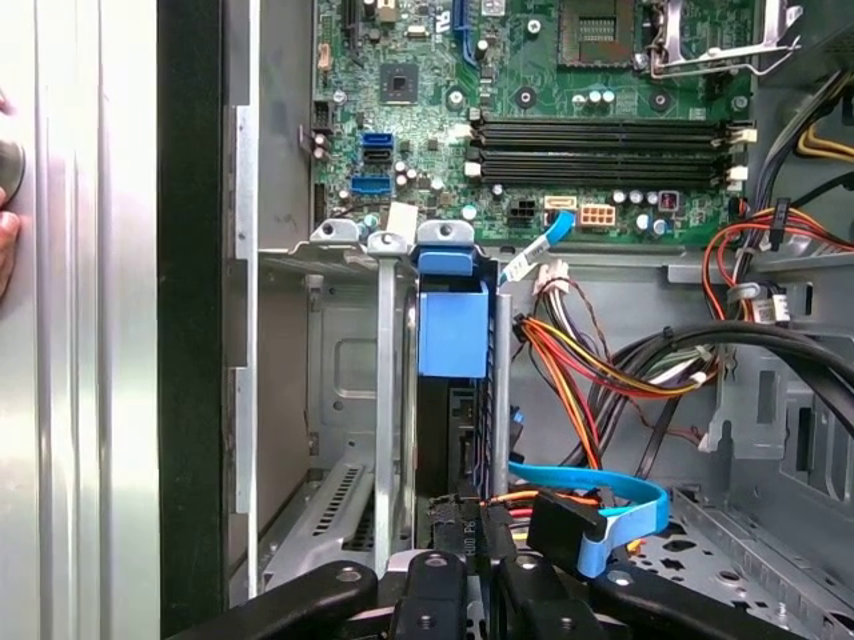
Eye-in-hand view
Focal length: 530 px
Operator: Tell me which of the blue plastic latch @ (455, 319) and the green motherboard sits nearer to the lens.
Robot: The blue plastic latch is closer.
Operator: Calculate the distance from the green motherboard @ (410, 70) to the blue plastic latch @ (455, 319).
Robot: I get 0.197 metres.
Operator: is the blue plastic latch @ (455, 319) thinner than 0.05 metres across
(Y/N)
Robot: Y
